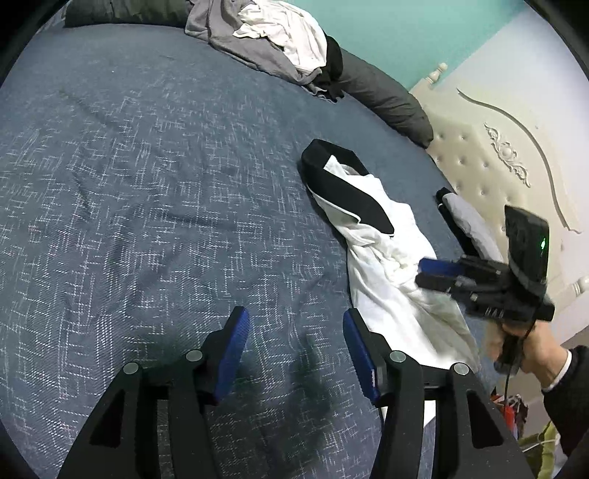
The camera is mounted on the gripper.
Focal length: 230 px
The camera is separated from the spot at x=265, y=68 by 17 in.
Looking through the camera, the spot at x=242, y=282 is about 6 in away.
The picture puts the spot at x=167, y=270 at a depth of 5 in.
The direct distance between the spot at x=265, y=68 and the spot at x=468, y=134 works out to 38 in.
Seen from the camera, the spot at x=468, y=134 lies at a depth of 30 in.
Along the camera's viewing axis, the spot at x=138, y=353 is 4 in out.
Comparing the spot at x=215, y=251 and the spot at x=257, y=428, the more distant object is the spot at x=215, y=251.
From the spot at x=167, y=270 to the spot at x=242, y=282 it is 2 in.
